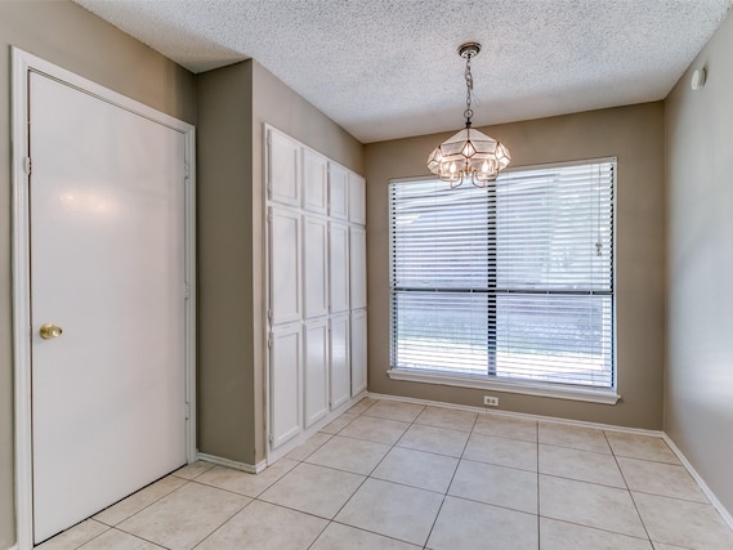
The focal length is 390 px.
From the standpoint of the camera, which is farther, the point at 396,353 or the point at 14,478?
the point at 396,353

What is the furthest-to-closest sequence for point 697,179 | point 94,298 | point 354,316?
1. point 354,316
2. point 697,179
3. point 94,298

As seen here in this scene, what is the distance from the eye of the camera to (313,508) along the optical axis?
211 cm

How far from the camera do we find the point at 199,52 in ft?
7.70

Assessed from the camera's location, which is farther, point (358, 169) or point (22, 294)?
point (358, 169)

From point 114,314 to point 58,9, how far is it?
153 centimetres

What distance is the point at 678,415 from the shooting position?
2758mm

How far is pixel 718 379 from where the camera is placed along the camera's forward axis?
218cm

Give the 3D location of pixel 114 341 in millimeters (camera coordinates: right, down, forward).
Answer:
(-1408, 373, 2122)

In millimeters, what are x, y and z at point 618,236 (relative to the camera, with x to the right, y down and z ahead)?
(2026, -311, 3139)

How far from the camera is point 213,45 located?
2.29 meters

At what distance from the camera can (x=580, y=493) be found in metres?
2.26

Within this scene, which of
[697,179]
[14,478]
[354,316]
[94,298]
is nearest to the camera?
[14,478]

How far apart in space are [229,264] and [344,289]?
4.22ft

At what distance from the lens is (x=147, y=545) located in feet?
5.89

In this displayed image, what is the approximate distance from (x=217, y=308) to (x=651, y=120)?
3574mm

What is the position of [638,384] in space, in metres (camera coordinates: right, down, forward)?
(2.16, 0.87, 3.11)

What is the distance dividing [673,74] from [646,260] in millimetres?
1321

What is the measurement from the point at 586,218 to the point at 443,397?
2.04m

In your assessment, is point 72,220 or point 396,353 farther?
point 396,353

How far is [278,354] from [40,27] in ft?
7.01

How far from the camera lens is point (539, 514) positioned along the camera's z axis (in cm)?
207

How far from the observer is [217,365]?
256cm
